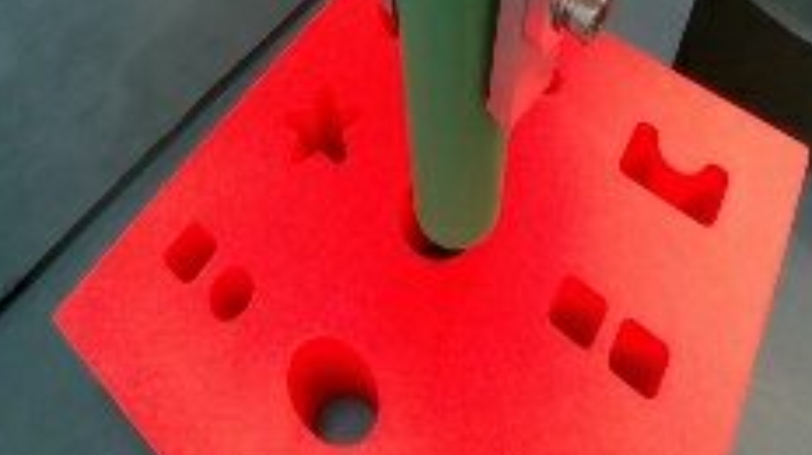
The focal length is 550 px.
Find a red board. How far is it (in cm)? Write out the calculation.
Location: (568, 383)
Edge pixels: (140, 214), (739, 410)
Apparent size = √((739 - 140)² + (410 - 214)²) = 630 px
Physical size ≈ 24.2 cm
Depth = focal length · physical size / apparent size = 550 · 24.2 / 630 = 21.1 cm
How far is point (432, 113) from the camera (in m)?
0.144
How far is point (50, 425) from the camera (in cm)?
24.5
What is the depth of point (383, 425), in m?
0.192
